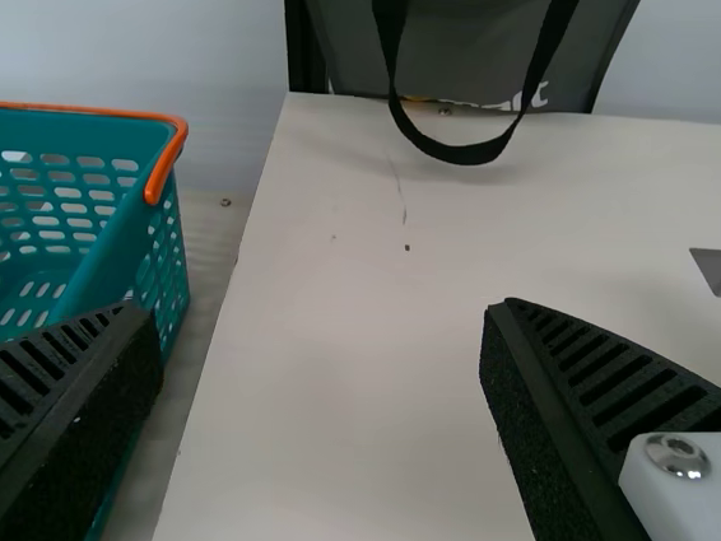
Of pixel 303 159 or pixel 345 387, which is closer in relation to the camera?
pixel 345 387

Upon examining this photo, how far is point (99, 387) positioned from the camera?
0.088 m

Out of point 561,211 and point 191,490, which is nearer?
point 191,490

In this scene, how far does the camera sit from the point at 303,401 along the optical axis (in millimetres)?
299

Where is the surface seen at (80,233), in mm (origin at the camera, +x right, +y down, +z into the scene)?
(-290, -38, 508)

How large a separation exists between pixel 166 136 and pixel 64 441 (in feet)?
1.214

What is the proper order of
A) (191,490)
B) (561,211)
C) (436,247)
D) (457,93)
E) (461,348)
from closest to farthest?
(191,490)
(461,348)
(436,247)
(561,211)
(457,93)

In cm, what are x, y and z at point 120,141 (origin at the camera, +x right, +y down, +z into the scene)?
(-21.1, -11.3, 43.0)

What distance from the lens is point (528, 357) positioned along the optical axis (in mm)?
98

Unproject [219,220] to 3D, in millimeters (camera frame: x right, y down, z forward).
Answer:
(-173, -61, 606)

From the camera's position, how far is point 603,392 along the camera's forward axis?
0.087m

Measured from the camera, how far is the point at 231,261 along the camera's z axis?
562 mm

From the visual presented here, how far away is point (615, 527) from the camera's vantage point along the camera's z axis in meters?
0.063

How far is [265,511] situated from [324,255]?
0.185 metres

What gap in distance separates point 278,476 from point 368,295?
0.451 ft

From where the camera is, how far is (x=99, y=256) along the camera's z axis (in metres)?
0.284

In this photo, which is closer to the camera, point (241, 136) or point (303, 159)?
point (303, 159)

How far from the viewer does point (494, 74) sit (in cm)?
43.8

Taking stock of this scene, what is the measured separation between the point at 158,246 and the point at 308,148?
0.548 ft

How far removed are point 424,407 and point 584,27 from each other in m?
0.348

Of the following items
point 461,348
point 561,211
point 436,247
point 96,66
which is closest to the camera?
point 461,348

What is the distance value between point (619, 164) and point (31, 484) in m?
0.521

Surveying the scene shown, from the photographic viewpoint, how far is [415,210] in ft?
1.374
